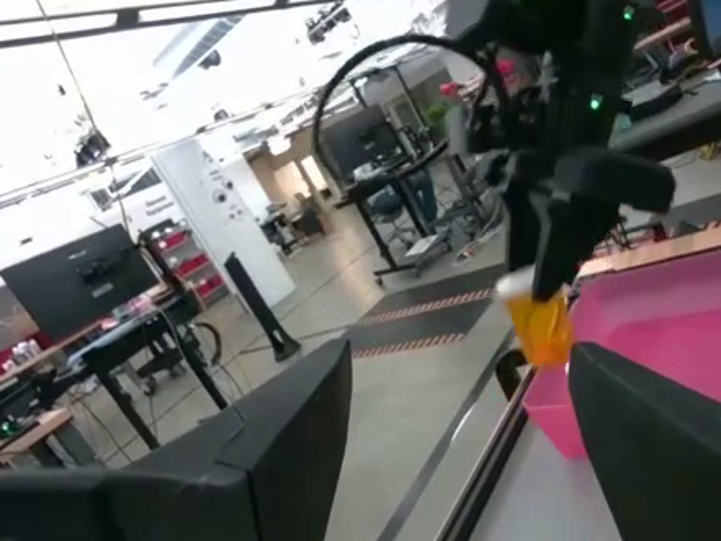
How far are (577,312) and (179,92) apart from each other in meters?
4.530

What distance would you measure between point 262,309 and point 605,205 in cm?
396.8

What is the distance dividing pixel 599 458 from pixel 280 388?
0.056 meters

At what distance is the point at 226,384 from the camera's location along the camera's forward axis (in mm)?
3950

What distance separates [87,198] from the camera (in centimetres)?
450.0

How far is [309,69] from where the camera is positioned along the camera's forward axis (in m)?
4.845

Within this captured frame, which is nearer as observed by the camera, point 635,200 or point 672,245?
point 635,200

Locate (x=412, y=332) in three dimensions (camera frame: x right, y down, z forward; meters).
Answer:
(0.342, 0.399, 3.393)

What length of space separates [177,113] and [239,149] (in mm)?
624

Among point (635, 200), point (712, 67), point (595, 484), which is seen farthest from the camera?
point (712, 67)

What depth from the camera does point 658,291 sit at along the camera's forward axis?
59.5cm

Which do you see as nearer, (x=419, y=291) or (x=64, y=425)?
(x=64, y=425)

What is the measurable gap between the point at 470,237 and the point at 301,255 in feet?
5.945

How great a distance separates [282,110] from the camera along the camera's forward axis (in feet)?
16.421

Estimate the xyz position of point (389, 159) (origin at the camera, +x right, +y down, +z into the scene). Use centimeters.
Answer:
(24.1, -87.9, 418.5)

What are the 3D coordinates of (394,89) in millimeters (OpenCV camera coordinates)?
(290, -1497, 4352)

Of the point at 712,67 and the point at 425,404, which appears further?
the point at 425,404

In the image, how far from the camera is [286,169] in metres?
5.138

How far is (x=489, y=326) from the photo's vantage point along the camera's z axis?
112.26 inches

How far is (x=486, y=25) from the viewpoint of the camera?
300 millimetres

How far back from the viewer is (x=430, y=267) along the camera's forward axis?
443.6 cm

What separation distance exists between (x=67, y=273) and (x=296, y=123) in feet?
9.281

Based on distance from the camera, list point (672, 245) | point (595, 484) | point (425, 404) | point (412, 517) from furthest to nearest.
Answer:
point (425, 404)
point (412, 517)
point (672, 245)
point (595, 484)
